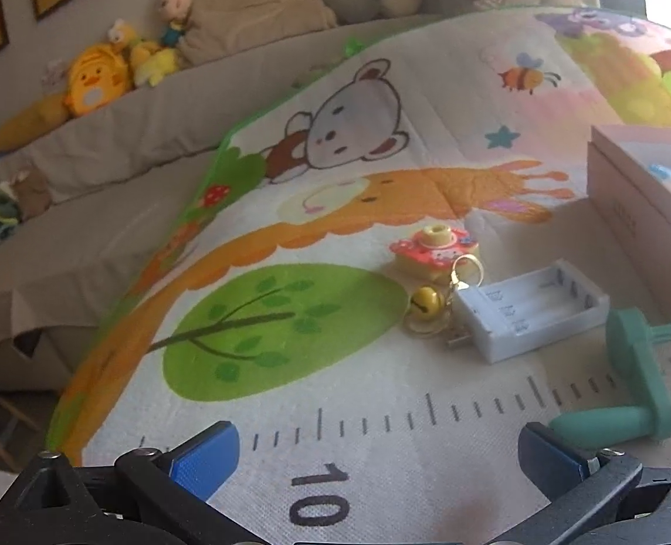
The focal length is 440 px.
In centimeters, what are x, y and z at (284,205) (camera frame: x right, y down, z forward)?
(-5.6, -7.3, 47.1)

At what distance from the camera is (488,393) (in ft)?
0.62

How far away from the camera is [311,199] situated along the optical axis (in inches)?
18.26

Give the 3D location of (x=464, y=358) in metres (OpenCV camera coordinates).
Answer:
(0.065, 0.043, 0.211)

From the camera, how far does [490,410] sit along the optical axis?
17.9cm

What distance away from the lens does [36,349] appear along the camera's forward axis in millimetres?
948

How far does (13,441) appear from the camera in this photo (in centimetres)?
90.0

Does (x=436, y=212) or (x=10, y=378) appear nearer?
(x=436, y=212)

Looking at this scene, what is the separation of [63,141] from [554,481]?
5.627 feet

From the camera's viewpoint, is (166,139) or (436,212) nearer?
(436,212)

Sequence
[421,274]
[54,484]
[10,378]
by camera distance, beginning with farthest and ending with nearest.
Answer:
[10,378]
[421,274]
[54,484]

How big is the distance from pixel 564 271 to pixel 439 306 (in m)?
0.08

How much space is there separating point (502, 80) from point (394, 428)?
20.66 inches

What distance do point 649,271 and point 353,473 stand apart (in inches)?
8.26

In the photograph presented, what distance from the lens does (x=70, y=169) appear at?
4.460 ft

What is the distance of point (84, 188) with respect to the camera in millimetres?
1381

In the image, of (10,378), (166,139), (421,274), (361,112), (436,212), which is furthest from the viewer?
(166,139)

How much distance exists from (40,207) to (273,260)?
4.842 ft

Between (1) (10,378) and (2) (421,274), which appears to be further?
(1) (10,378)

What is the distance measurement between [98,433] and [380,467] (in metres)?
0.18

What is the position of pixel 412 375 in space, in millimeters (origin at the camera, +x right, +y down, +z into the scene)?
(38, 50, 210)

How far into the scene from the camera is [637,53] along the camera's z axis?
439 mm

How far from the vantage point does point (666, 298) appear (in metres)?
0.20
